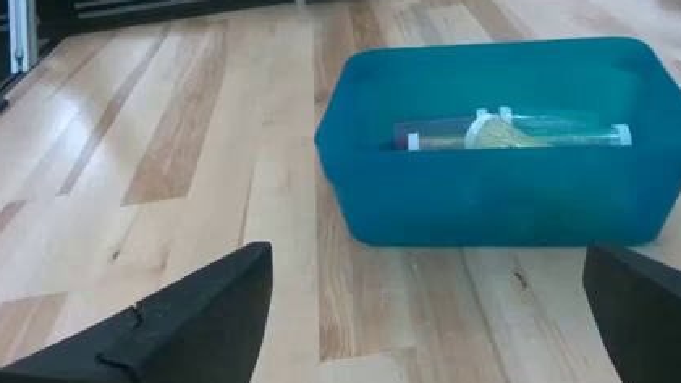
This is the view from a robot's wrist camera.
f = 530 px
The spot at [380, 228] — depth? ~28.4 centimetres.
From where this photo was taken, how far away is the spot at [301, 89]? ~46.8 centimetres.
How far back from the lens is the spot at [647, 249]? ~26.1 centimetres.
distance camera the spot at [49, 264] ~33.0 centimetres.
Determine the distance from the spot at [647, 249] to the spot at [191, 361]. ~25.9 centimetres.
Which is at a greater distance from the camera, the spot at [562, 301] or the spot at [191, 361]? The spot at [562, 301].
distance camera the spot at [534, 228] ~26.4 centimetres.
